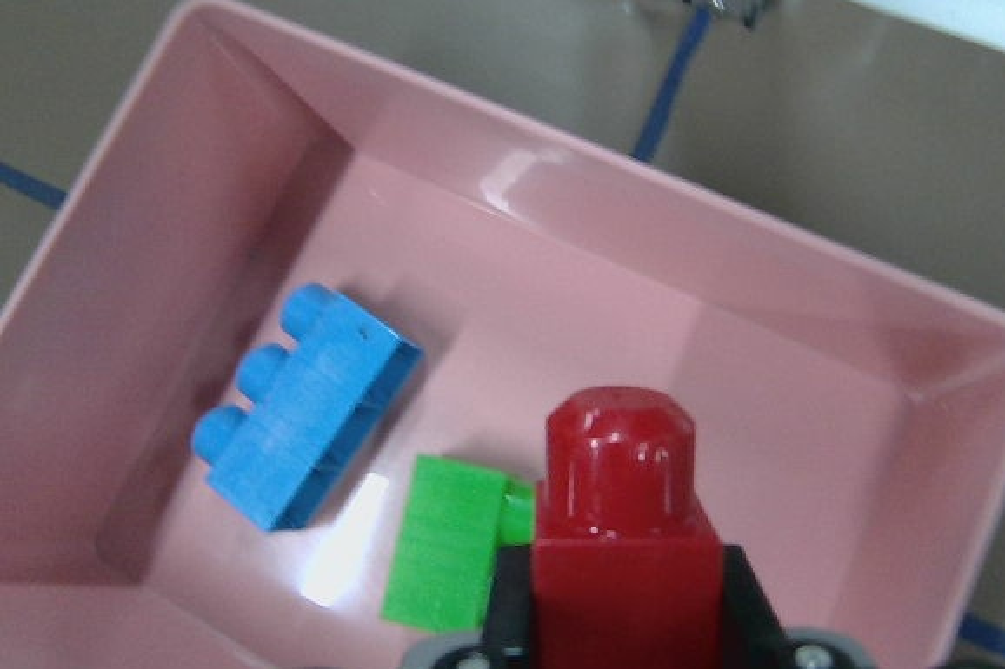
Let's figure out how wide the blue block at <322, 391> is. roughly 61 mm
